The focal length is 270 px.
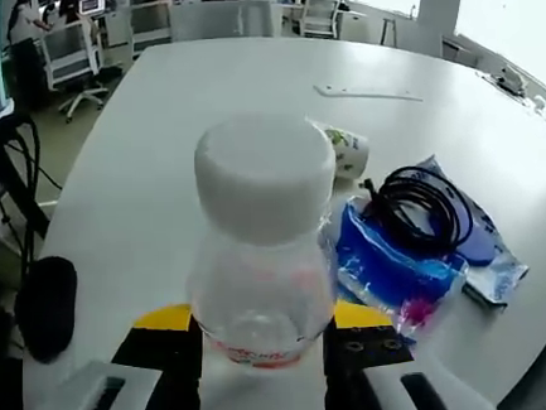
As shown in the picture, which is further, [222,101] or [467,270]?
[222,101]

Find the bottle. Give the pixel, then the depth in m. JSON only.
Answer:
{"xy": [264, 247], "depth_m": 0.062}

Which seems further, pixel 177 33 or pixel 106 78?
pixel 106 78

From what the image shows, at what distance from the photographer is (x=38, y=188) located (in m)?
1.276

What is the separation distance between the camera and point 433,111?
51.8 cm

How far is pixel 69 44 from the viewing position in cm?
146.0

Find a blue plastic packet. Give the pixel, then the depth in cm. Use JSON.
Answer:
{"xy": [387, 266], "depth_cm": 20.9}

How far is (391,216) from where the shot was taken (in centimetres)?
25.3

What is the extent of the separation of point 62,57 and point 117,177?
2.341m

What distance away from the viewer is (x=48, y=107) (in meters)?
2.091

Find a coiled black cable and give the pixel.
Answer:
(425, 210)

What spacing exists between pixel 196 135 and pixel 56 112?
9.305 feet

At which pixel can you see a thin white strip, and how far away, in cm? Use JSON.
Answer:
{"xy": [365, 92], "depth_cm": 53.7}

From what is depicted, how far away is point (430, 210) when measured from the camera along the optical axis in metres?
0.279

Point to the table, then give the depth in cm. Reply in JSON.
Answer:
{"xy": [230, 102], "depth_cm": 45.1}

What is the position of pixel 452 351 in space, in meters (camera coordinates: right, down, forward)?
(0.161, 0.134, 0.172)

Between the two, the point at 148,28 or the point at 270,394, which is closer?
the point at 270,394

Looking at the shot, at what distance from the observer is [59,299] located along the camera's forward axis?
0.167 meters

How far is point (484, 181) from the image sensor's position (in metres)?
0.347

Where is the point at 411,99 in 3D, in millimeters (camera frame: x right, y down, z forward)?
(344, -253, 553)

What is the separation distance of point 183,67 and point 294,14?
10.579 feet

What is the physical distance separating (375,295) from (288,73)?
545mm
